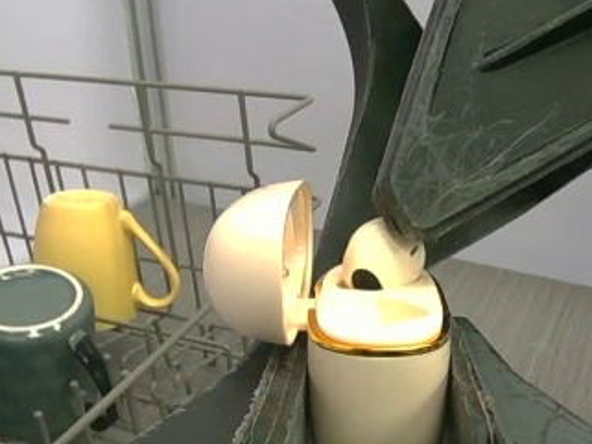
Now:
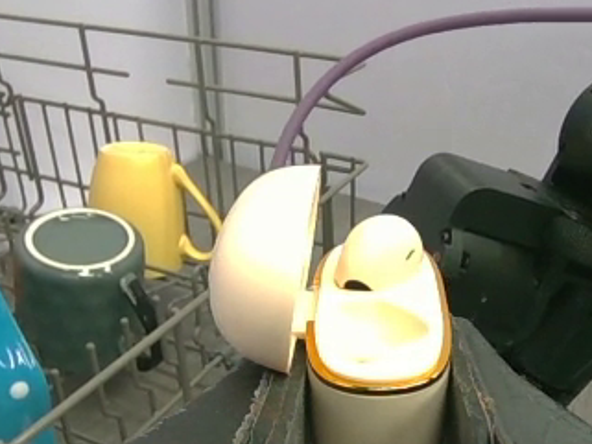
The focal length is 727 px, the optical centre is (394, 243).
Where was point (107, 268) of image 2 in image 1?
[55, 326]
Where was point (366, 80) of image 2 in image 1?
[313, 115]
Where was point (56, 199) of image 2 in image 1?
[0, 252]
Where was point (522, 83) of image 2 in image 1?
hidden
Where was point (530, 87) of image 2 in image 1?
hidden
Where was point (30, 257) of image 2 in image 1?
out of view
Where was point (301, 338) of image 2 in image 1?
moved
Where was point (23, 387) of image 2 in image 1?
out of view
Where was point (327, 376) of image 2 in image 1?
moved
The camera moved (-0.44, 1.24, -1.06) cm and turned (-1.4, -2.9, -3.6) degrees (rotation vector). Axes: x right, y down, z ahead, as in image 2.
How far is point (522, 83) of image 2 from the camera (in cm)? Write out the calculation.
In image 1: hidden, so can't triangulate
Depth ≈ 78.0 cm
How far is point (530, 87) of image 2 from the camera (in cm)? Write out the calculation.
In image 1: hidden, so can't triangulate
Depth ≈ 77.7 cm
